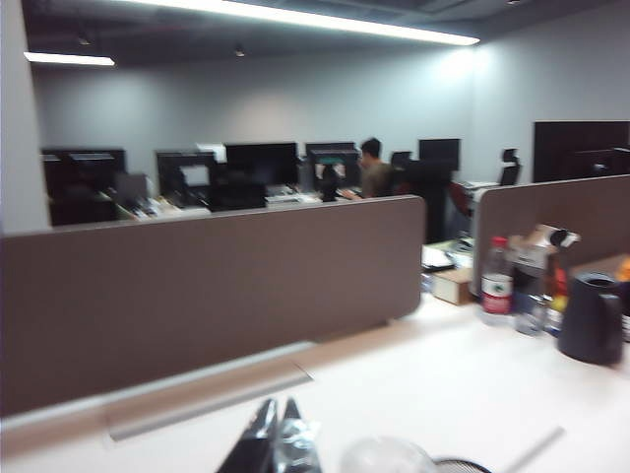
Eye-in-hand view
Poking the bottle @ (497, 268) so it moves toward the image's vertical centre line: left or right side? Answer in JSON.
Answer:
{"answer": "right"}
If the gripper were directly over the dark jug @ (592, 334) but should be over the bottle @ (497, 268), which way should it shift to correct the error, left or right? Answer in JSON.
Answer:
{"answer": "left"}
